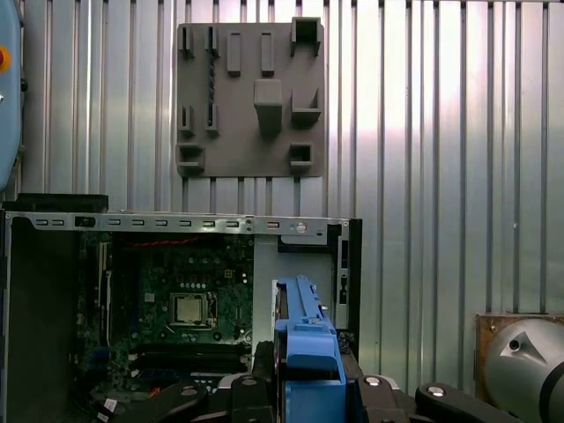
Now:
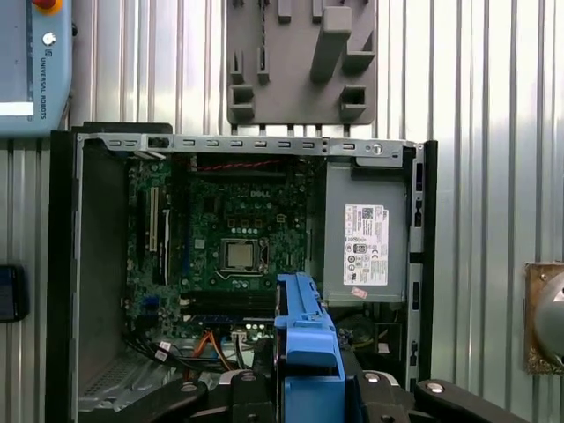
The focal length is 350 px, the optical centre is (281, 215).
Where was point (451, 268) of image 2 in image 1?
[402, 320]
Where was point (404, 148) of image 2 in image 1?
[329, 226]
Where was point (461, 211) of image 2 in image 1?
[411, 263]
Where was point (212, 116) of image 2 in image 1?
[164, 168]
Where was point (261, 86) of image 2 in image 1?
[210, 140]
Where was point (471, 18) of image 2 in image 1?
[422, 70]
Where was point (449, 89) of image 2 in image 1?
[400, 141]
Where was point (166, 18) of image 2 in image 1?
[118, 72]
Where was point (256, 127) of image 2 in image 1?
[207, 180]
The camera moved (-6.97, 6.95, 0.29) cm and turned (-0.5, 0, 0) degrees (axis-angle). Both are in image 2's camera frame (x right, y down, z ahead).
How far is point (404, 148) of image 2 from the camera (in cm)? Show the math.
Match in image 1: (329, 226)
Lens distortion: small
With the camera's turn undone = (329, 226) rotated by (0.5, 0, 0) degrees = (329, 223)
Shift in x = 329 − 404 = -75 px
Pixels from centre = 329 − 281 = 48 px
Depth = (focal length × move right − pixels from centre × move ahead) ÷ shift = (350 × (-6.97) − 48 × 0.29) ÷ (-75) = (-2439.5 − 13.92) ÷ (-75) = -2453.42 ÷ (-75) = 32.7 cm
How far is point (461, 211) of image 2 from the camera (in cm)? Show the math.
Match in image 1: (411, 263)
Lens distortion: small
With the camera's turn undone = (411, 263) rotated by (0.5, 0, 0) degrees = (411, 260)
Shift in x = 411 − 461 = -50 px
Pixels from centre = 411 − 281 = 130 px
Depth = (focal length × move right − pixels from centre × move ahead) ÷ shift = (350 × (-6.97) − 130 × 0.29) ÷ (-50) = (-2439.5 − 37.7) ÷ (-50) = -2477.2 ÷ (-50) = 49.5 cm
